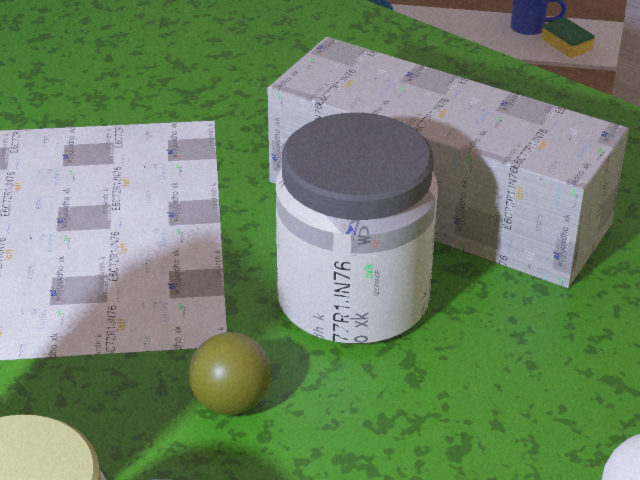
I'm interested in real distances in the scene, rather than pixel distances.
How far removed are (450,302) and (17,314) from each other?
0.231 m

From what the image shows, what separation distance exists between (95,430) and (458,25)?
2105 millimetres

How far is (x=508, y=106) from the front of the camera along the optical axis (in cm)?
75.6

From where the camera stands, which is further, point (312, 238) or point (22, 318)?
point (22, 318)

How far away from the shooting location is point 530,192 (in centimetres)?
71.5

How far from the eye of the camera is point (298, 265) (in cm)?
67.8

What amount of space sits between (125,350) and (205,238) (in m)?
0.099

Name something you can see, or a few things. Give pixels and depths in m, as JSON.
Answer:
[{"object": "jar", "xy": [355, 227], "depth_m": 0.651}]

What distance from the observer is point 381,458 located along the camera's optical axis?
2.106ft

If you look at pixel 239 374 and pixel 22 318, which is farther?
pixel 22 318

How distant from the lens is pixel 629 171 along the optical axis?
0.824 metres

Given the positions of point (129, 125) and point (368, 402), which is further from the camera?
point (129, 125)

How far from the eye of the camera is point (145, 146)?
0.841m

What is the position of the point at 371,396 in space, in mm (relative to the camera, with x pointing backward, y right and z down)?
(-674, 26, 78)

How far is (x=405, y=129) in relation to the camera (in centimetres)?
68.6

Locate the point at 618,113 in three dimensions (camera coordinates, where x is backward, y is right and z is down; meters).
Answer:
(-0.874, 0.192, -0.081)

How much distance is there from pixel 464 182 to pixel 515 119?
47 millimetres

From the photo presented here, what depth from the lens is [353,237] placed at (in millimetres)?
652
